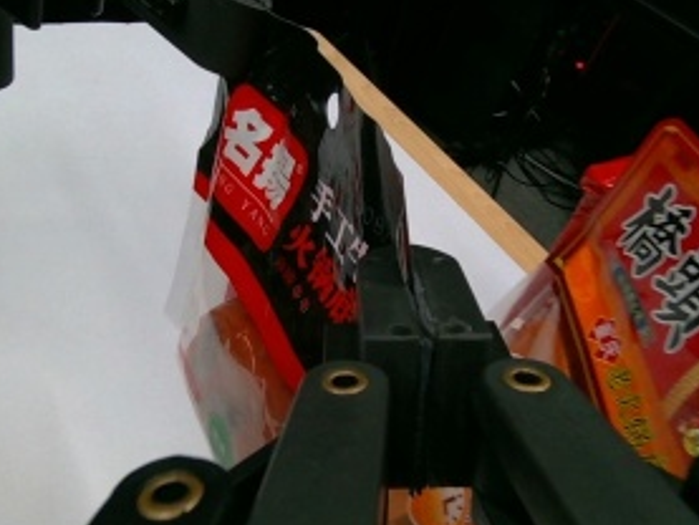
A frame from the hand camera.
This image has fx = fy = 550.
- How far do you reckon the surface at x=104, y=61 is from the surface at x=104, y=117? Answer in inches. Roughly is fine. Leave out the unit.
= 4
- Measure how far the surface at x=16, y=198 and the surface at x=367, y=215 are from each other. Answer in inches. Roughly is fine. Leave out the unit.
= 15
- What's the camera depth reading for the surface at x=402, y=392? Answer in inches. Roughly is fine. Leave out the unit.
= 3
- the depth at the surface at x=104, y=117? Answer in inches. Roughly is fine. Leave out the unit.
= 19
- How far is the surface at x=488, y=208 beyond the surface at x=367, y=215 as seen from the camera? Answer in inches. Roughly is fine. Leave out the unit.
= 18
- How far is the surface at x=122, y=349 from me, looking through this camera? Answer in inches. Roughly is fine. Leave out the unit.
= 13
